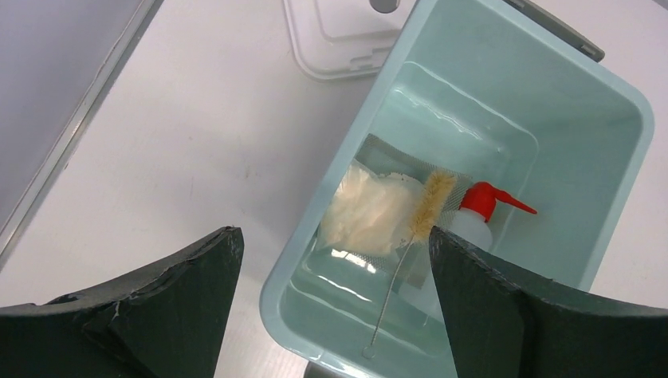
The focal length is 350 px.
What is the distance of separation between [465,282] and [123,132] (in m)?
0.363

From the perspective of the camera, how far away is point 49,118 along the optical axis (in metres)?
0.346

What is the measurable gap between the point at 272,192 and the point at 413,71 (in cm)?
19.9

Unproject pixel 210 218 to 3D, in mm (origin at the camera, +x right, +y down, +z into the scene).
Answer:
(-127, 31, 356)

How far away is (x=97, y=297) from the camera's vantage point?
73mm

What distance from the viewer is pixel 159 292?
3.22 inches

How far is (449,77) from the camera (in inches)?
13.86

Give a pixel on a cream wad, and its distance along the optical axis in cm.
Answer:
(368, 211), 33.7 cm

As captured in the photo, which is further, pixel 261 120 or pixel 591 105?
pixel 261 120

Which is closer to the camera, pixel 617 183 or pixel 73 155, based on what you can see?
pixel 617 183

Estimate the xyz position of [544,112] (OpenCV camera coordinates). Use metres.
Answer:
(0.203, -0.074, 0.328)

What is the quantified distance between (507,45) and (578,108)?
0.089 metres

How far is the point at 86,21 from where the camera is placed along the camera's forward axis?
1.143 ft

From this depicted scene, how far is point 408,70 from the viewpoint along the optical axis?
1.237 feet

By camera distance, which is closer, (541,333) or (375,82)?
(541,333)

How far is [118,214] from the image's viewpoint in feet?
1.130

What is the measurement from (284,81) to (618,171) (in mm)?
315

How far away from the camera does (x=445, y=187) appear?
34.3 centimetres

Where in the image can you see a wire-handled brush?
(432, 201)
